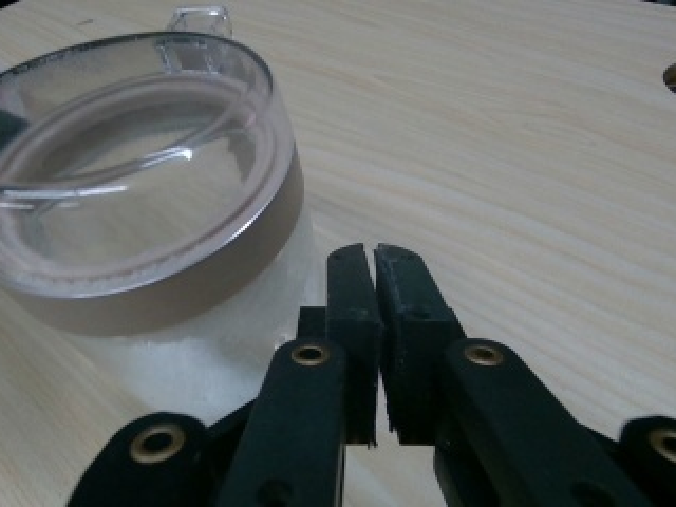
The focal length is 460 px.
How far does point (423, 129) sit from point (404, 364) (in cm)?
20.1

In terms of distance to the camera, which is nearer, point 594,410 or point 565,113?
point 594,410

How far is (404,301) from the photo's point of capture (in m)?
0.08

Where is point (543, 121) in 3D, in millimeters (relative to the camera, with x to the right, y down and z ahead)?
(111, -72, 249)

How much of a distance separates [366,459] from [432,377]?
8.9 centimetres

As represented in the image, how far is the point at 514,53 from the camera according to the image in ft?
0.96

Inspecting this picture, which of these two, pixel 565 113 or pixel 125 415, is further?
pixel 565 113

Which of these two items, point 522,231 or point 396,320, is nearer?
point 396,320

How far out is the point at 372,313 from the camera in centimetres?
7.9

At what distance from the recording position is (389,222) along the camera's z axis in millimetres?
214

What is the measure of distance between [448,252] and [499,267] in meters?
0.02

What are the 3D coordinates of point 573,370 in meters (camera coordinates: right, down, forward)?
(0.084, 0.042, 0.164)

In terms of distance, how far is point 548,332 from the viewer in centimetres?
17.4

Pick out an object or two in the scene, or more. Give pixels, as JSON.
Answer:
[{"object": "jar", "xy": [127, 199]}]

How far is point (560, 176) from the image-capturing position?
22.3 cm

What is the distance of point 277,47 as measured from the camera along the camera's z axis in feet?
1.06

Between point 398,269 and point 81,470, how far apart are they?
0.14 m

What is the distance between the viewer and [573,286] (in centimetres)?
18.5
